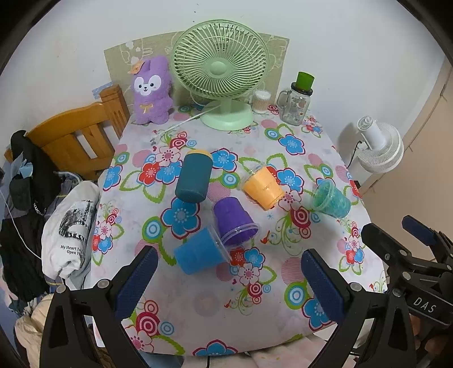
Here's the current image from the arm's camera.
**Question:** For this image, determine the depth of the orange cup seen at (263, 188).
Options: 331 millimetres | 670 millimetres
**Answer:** 331 millimetres

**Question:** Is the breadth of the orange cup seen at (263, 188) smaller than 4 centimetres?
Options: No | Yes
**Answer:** No

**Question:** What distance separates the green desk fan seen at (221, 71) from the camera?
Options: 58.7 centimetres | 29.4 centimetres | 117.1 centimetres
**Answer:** 29.4 centimetres

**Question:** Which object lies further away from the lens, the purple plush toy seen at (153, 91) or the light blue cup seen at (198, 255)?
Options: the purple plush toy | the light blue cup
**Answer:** the purple plush toy

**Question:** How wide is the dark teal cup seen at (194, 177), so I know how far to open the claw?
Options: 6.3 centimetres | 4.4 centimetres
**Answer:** 6.3 centimetres

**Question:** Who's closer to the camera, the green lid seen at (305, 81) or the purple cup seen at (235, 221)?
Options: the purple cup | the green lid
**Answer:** the purple cup

